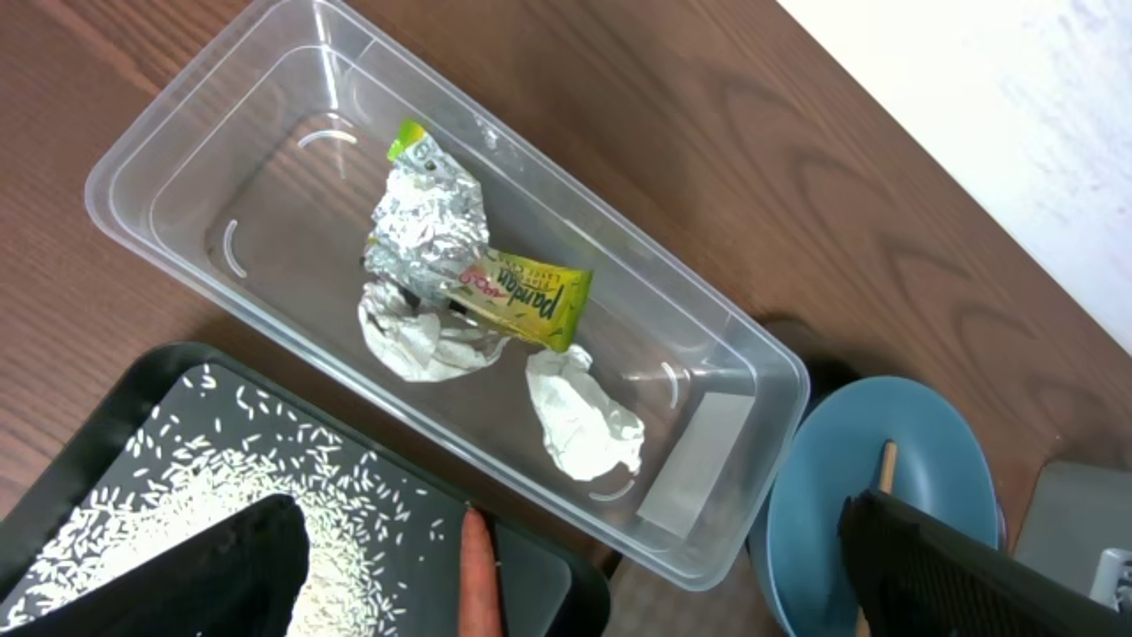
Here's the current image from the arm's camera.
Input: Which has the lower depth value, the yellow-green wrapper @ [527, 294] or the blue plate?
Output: yellow-green wrapper
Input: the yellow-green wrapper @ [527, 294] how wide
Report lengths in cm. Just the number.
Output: 6.8
